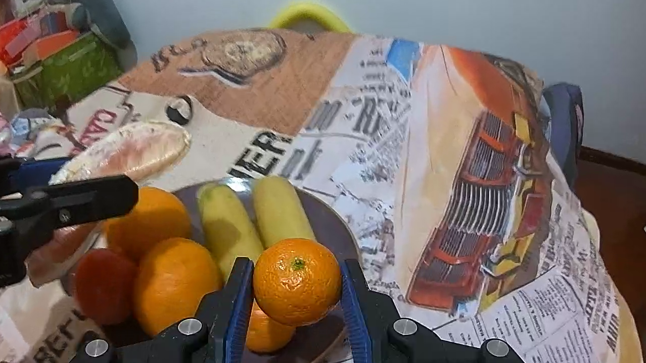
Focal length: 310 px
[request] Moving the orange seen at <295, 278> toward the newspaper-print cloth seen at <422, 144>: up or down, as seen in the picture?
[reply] up
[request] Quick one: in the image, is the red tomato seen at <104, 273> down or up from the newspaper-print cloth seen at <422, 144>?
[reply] down
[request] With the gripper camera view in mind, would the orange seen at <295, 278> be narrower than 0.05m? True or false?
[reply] true
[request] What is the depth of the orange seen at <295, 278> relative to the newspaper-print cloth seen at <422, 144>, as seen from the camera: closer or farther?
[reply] closer
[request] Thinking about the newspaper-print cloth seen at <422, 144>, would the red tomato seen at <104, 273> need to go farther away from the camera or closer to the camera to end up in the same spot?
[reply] farther
